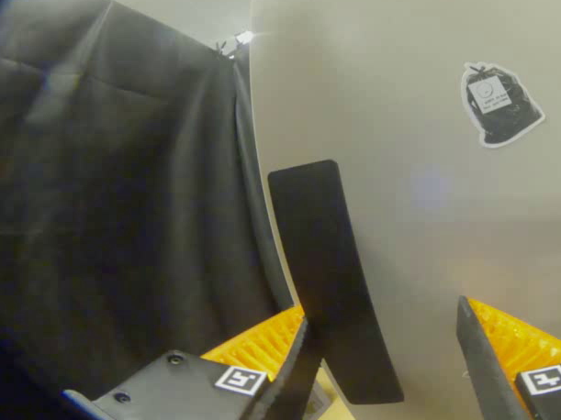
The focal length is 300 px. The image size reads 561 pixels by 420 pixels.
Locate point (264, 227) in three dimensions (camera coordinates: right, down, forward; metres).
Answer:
(-0.052, 0.064, 0.960)

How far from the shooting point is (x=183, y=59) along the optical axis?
0.828m

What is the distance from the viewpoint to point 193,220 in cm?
82.1

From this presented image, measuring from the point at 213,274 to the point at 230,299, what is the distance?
0.095m

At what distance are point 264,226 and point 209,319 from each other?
14.74 inches

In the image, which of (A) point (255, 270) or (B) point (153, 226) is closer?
(B) point (153, 226)

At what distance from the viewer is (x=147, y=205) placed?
0.718 meters

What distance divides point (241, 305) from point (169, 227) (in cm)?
32.3

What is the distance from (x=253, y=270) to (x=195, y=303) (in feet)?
0.811

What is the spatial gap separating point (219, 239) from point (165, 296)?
260 millimetres

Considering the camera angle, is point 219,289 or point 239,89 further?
point 239,89

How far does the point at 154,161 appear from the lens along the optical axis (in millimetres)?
746

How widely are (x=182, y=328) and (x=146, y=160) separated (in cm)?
47.8

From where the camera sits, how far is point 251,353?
0.105 meters

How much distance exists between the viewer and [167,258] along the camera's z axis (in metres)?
0.738

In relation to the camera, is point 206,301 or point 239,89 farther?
point 239,89

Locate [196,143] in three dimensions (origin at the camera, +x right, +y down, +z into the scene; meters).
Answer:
(-0.265, -0.211, 0.864)

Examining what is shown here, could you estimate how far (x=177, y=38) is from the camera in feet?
2.620

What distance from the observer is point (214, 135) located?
0.927m

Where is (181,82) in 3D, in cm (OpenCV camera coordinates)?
(-34.6, -41.8, 82.7)

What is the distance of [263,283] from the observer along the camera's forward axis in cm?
95.1
